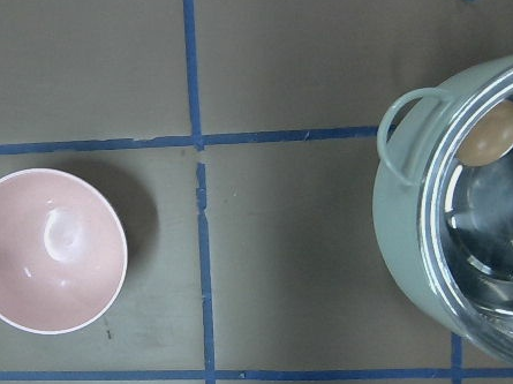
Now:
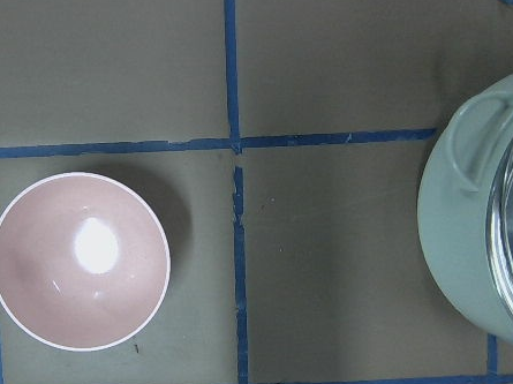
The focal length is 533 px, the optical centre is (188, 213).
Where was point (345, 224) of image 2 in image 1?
[305, 218]
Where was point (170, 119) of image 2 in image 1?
[136, 118]
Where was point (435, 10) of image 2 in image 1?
[392, 9]
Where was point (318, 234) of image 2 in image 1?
[279, 228]
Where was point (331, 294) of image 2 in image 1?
[292, 285]
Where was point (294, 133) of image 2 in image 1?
[254, 130]
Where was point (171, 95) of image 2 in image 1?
[136, 95]
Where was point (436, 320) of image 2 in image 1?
[396, 311]
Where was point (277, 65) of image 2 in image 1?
[237, 64]
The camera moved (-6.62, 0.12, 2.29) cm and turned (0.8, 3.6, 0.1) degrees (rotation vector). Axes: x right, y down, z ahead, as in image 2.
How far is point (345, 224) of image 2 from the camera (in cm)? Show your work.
Same point in image 1: (305, 218)
Lens distortion: small
Without the rotation = (305, 218) rotated by (-0.8, -3.6, -0.1) degrees = (270, 225)
Shift in x = 270 − 345 = -75 px
Pixels from centre = 270 − 188 = 82 px
Depth = (focal length × move right − pixels from centre × move ahead) / shift = (533 × (-6.62) − 82 × 2.29) / (-75) = (-3528.46 − 187.78) / (-75) = -3716.24 / (-75) = 49.5 cm
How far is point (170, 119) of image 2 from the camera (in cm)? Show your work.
Same point in image 1: (136, 118)
Lens distortion: small
Without the rotation = (136, 118) rotated by (-0.8, -3.6, -0.1) degrees = (102, 125)
Shift in x = 102 − 170 = -68 px
Pixels from centre = 102 − 188 = -86 px
Depth = (focal length × move right − pixels from centre × move ahead) / shift = (533 × (-6.62) − (-86) × 2.29) / (-68) = (-3528.46 − (-196.94)) / (-68) = -3331.52 / (-68) = 49.0 cm
